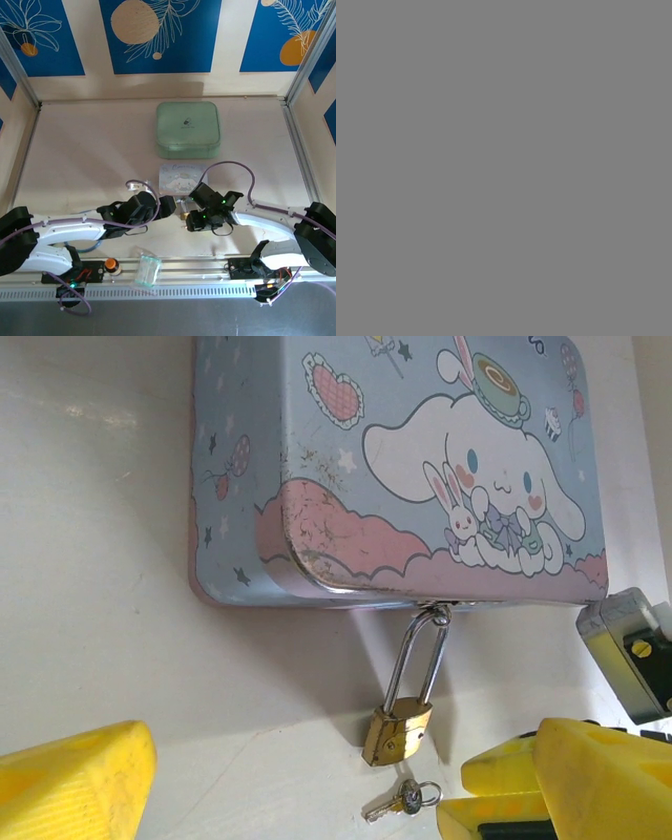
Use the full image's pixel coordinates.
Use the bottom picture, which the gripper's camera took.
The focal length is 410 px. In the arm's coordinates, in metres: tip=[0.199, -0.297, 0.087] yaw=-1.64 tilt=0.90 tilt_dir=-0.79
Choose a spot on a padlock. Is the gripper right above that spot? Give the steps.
Padlock: pixel (398, 728)
Going straight down, the gripper lands at: (214, 712)
Offset right in the image ≈ 0.075 m
Offset up in the image ≈ -0.011 m
Image right, in the arm's axes = (cos(yaw), sin(yaw)) = (cos(-1.64), sin(-1.64)) = (-0.069, -0.998)
Image up, in the arm's axes = (-sin(yaw), cos(yaw)) = (0.998, -0.069)
Move = offset right · image right + offset up · image up = 0.075 · (-0.069, -0.998) + (-0.011) · (0.998, -0.069) = (-0.016, -0.074) m
Goal = tip + move = (0.199, -0.297) + (-0.016, -0.074) = (0.183, -0.371) m
Distance to move = √((-0.016)² + (-0.074)²) = 0.076 m
Lined up (within 0.02 m)? 0.076 ≥ 0.02, so no
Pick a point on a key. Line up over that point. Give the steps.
Key: pixel (401, 798)
Going straight down, the gripper lands at: (214, 712)
Offset right in the image ≈ 0.094 m
Offset up in the image ≈ -0.048 m
Image right, in the arm's axes = (cos(yaw), sin(yaw)) = (cos(-1.64), sin(-1.64)) = (-0.069, -0.998)
Image up, in the arm's axes = (-sin(yaw), cos(yaw)) = (0.998, -0.069)
Move = offset right · image right + offset up · image up = 0.094 · (-0.069, -0.998) + (-0.048) · (0.998, -0.069) = (-0.054, -0.091) m
Goal = tip + move = (0.199, -0.297) + (-0.054, -0.091) = (0.145, -0.388) m
Distance to move = √((-0.054)² + (-0.091)²) = 0.106 m
Lined up to begin with (within 0.02 m)? 0.106 ≥ 0.02, so no
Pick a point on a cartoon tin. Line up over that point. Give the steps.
Cartoon tin: pixel (399, 462)
Going straight down, the gripper lands at: (214, 712)
Offset right in the image ≈ 0.020 m
Offset up in the image ≈ 0.073 m
Image right, in the arm's axes = (cos(yaw), sin(yaw)) = (cos(-1.64), sin(-1.64)) = (-0.069, -0.998)
Image up, in the arm's axes = (-sin(yaw), cos(yaw)) = (0.998, -0.069)
Move = offset right · image right + offset up · image up = 0.020 · (-0.069, -0.998) + 0.073 · (0.998, -0.069) = (0.071, -0.025) m
Goal = tip + move = (0.199, -0.297) + (0.071, -0.025) = (0.270, -0.322) m
Distance to move = √(0.071² + (-0.025)²) = 0.075 m
Lined up to begin with (within 0.02 m)? 0.075 ≥ 0.02, so no
